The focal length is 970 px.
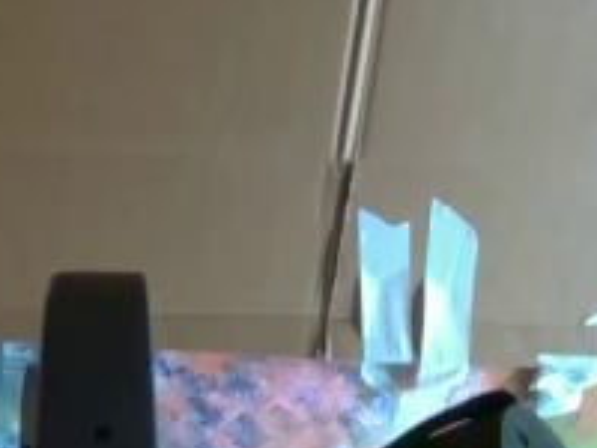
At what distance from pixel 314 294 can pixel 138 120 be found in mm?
253

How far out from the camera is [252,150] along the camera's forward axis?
0.938 m

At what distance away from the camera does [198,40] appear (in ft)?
2.925

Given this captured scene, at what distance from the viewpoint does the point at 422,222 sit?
0.990 meters

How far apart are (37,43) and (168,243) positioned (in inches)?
9.10

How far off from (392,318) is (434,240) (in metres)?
0.092

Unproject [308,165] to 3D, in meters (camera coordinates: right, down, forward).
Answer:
(0.005, -0.053, 0.951)

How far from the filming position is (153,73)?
0.898 metres

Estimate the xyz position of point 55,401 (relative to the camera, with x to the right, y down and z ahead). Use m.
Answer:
(-0.023, 0.016, 0.087)

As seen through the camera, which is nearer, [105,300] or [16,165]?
[105,300]

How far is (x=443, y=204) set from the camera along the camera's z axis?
3.233ft

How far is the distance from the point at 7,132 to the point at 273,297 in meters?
0.312

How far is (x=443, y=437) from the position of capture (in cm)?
27.5

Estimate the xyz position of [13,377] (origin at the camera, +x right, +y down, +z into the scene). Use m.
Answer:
(-0.313, 0.167, 1.026)

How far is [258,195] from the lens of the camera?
0.957 m

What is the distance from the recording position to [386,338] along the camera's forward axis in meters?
1.038

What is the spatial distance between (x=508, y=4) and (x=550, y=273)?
0.272 meters

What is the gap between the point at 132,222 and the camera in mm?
953

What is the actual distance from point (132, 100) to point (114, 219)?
0.395 feet
